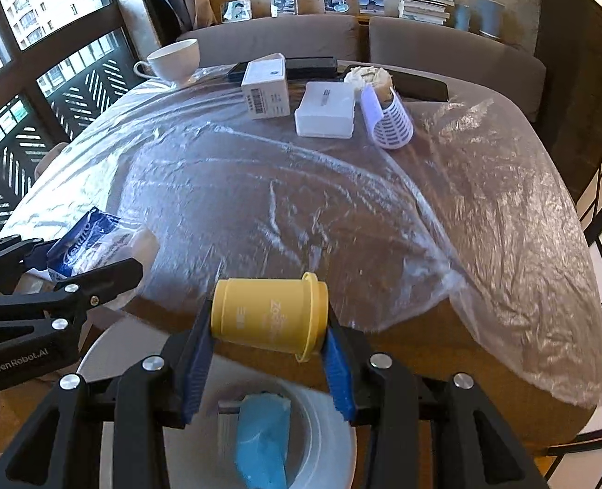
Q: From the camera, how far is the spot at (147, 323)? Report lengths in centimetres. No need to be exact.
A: Roughly 17 centimetres.
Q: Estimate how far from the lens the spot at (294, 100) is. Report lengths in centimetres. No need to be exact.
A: Roughly 33 centimetres.
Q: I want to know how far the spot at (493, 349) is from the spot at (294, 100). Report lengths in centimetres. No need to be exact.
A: Roughly 33 centimetres.
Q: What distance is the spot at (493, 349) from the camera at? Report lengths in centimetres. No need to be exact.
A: Roughly 14 centimetres.
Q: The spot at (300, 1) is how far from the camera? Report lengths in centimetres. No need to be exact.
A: Roughly 108 centimetres.
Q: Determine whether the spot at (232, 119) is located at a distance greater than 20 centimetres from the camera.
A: Yes.
